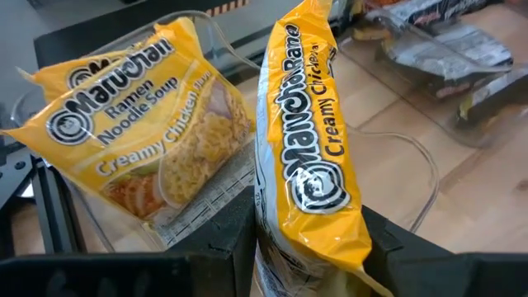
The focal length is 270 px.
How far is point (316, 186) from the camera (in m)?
0.067
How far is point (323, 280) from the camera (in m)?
0.074
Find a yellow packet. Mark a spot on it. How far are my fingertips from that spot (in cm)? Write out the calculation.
Where the fingertips would meet: at (291, 197), depth ≈ 11.0 cm
Yellow packet: at (138, 134), depth ≈ 18.1 cm
Forward = object depth − fingertip depth = 18.1 − 11.0 = 7.1 cm
Right of the fingertips ≈ -9.7 cm
Down from the fingertips ≈ -3.0 cm
Distance = √(forward² + right² + down²) = √(7.1² + (-9.7)² + (-3.0)²) = 12.4 cm
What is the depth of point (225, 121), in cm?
22.0
